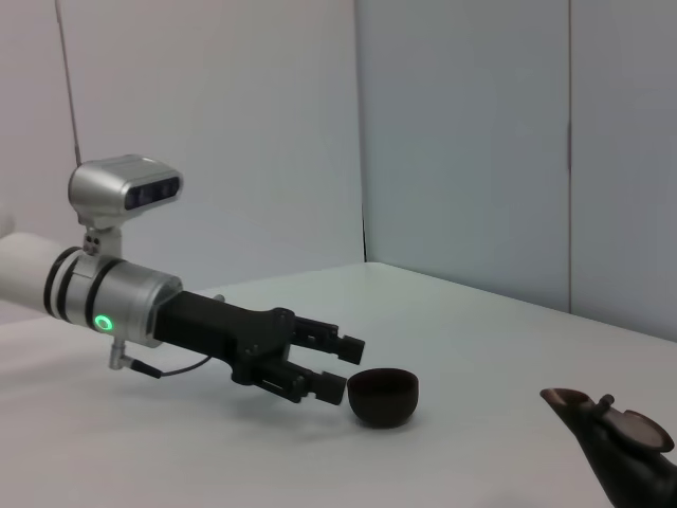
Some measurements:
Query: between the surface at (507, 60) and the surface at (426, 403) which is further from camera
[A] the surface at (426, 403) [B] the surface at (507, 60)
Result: B
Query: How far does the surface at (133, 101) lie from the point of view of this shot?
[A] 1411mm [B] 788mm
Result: B
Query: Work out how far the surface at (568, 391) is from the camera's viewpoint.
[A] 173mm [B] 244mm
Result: B
